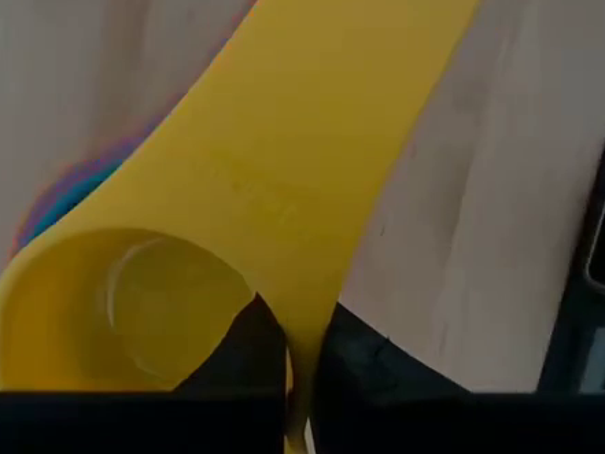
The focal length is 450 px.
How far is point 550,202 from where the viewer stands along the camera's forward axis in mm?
199

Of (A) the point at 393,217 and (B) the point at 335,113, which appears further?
(A) the point at 393,217

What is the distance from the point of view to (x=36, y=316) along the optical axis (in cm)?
9.4

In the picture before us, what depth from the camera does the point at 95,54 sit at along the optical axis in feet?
0.515

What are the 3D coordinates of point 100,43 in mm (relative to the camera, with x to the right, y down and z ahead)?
(-74, -68, 157)

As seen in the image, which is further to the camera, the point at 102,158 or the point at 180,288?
the point at 102,158

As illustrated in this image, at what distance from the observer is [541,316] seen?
0.205m

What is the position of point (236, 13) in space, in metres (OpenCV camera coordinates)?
(-0.025, -0.080, 0.166)

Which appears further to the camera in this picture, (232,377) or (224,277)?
(224,277)

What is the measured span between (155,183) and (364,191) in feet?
0.120

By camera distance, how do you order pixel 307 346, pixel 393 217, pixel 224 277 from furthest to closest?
pixel 393 217, pixel 224 277, pixel 307 346

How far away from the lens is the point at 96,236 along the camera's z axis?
0.281ft

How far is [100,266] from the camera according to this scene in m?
0.109

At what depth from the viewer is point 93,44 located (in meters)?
0.157

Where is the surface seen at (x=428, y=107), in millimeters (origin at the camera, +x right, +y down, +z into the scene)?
(50, -48, 184)

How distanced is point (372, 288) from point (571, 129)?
106mm

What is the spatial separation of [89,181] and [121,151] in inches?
0.66

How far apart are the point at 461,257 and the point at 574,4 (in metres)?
0.111

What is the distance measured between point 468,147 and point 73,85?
0.157m

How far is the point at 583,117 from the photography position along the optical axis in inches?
7.77

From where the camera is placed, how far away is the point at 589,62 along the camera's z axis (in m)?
0.195

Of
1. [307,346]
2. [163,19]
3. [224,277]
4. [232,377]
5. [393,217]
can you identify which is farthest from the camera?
[393,217]
